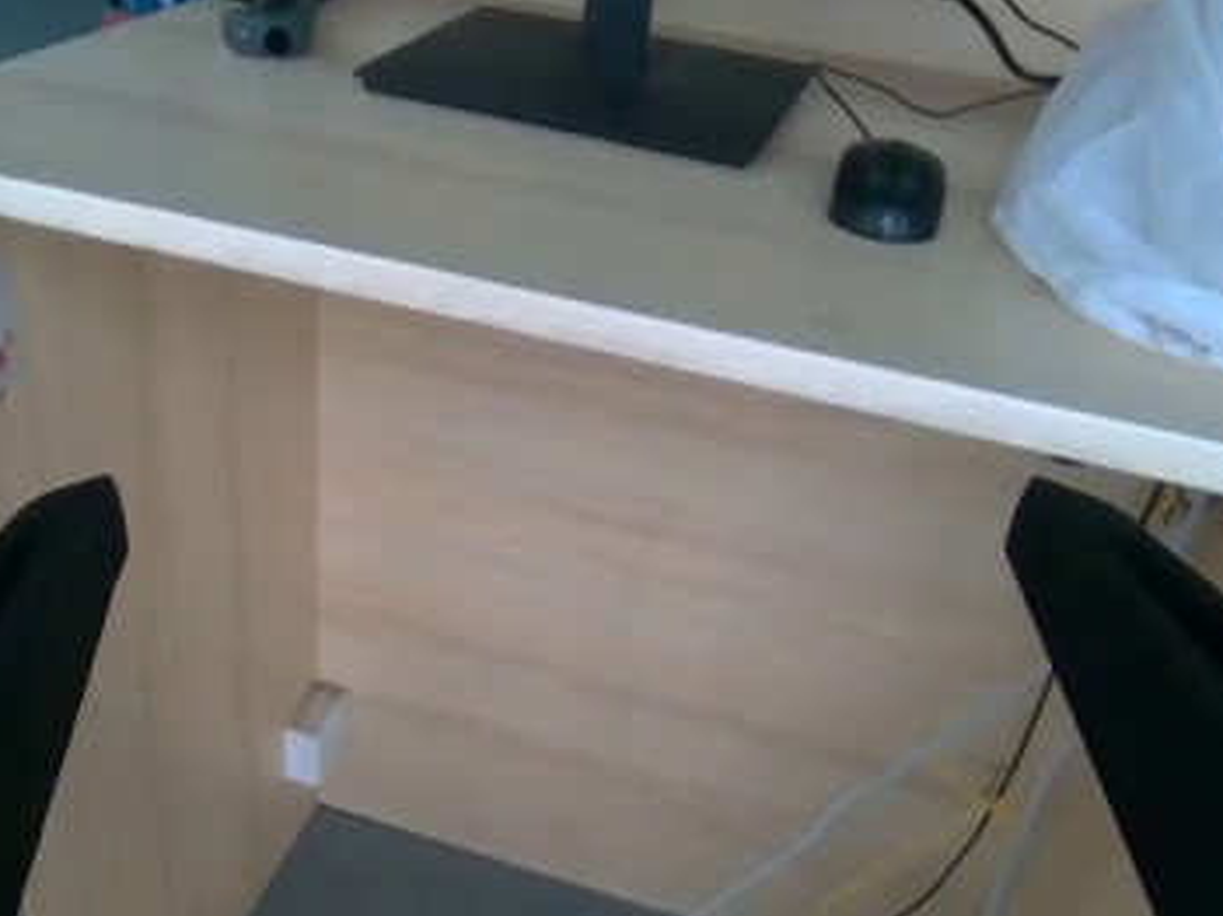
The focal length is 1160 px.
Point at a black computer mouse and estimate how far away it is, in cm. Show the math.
Position in the image: (885, 204)
Edge pixels: (836, 177), (941, 203)
Size in the image = √((941 - 836)² + (203 - 177)²) = 108 px
Actual size ≈ 4.9 cm
Depth = focal length · actual size / size in the image = 1160 · 4.9 / 108 = 52.6 cm
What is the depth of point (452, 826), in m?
1.41
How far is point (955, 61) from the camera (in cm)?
79.6
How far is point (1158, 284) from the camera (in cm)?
45.3
